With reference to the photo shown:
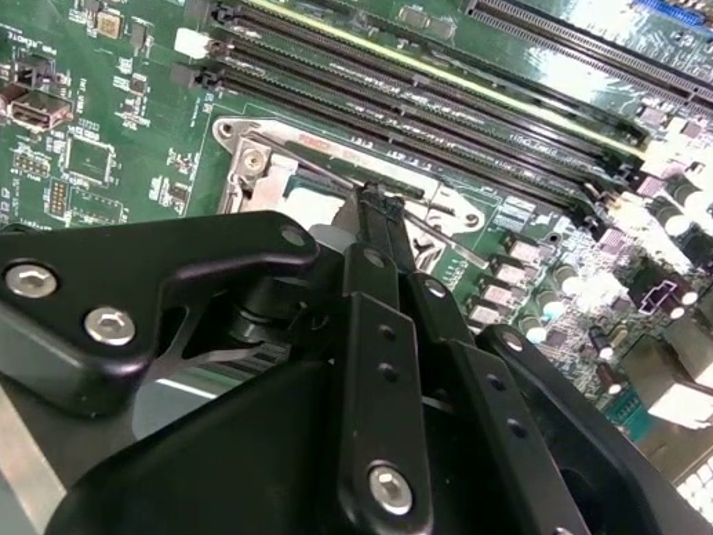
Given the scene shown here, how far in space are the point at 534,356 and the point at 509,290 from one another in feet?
0.31

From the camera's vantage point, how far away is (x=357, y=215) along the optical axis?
145 mm

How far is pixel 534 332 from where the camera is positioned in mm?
221

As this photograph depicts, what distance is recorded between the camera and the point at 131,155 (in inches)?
7.59

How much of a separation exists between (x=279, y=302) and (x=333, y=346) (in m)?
0.02

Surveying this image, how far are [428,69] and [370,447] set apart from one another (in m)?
0.13

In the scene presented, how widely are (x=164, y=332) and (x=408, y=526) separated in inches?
2.14

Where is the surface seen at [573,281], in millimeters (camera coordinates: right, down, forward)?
(81, 5, 208)

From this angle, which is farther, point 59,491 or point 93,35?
point 93,35

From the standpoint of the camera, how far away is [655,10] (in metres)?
0.16

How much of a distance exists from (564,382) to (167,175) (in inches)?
5.92

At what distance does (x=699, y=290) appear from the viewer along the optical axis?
217 mm

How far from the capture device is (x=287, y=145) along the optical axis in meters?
0.19

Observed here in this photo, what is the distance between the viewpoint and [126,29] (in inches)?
6.69

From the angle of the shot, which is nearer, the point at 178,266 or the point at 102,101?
the point at 178,266

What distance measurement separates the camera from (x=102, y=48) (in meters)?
0.17

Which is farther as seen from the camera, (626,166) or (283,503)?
(626,166)

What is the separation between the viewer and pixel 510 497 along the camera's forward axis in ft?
0.24

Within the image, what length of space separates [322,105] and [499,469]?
13.2 centimetres

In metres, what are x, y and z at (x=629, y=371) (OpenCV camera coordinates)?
(0.113, 0.043, 0.231)

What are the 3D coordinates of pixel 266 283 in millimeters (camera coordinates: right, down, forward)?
(-17, 3, 105)

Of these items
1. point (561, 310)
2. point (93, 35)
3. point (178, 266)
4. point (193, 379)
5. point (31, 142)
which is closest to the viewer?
point (178, 266)

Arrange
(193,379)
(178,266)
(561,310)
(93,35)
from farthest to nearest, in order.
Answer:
1. (193,379)
2. (561,310)
3. (93,35)
4. (178,266)
